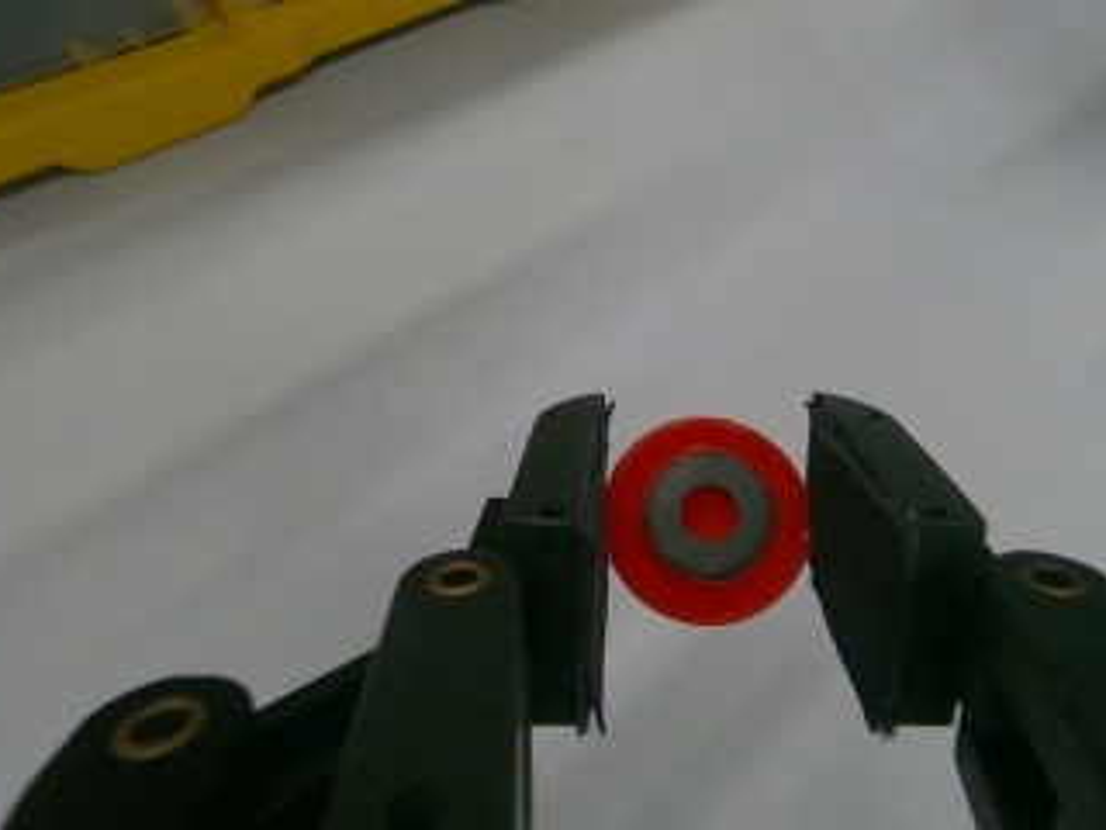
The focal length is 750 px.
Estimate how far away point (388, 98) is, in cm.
26.8
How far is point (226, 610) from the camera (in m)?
0.17
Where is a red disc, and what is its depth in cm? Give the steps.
Pixel: (696, 600)
Edges: (706, 420), (706, 624)
Apparent size = 624 − 420 = 204 px
Physical size ≈ 2.4 cm
Depth = focal length × physical size / apparent size = 750 × 2.4 / 204 = 8.8 cm
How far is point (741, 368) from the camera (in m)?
0.22
